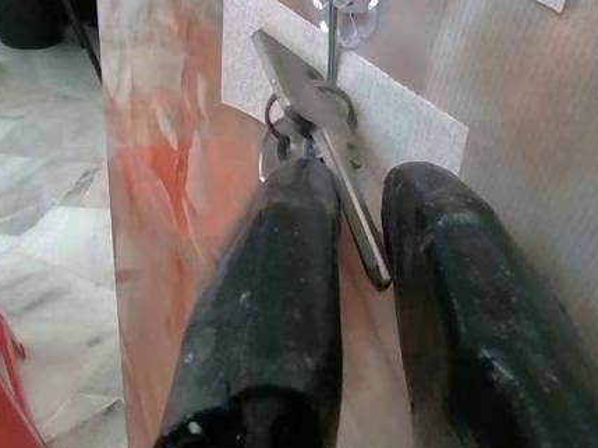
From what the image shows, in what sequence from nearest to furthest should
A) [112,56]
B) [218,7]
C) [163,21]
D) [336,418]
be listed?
1. [336,418]
2. [218,7]
3. [163,21]
4. [112,56]

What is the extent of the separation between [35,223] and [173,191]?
110.6 centimetres

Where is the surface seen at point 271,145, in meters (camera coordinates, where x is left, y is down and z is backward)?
(0.007, -0.020, -0.145)

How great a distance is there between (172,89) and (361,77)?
0.116 m

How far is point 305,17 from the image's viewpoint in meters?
0.139

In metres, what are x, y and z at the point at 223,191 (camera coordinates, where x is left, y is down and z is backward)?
(0.027, -0.012, -0.200)

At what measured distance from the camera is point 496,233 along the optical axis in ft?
0.280

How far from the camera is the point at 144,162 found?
0.863ft

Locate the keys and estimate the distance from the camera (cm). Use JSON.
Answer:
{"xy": [315, 134], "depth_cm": 12.5}

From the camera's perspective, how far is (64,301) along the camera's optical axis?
109.0 centimetres

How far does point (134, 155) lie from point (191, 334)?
0.222 m

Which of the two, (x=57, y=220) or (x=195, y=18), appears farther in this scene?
(x=57, y=220)

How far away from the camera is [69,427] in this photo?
95.2 centimetres

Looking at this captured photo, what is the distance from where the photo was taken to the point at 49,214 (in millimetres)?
1243

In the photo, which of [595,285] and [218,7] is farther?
[218,7]

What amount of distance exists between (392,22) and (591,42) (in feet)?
0.138

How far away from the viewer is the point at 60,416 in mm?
928

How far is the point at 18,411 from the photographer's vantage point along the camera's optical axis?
29.94 inches
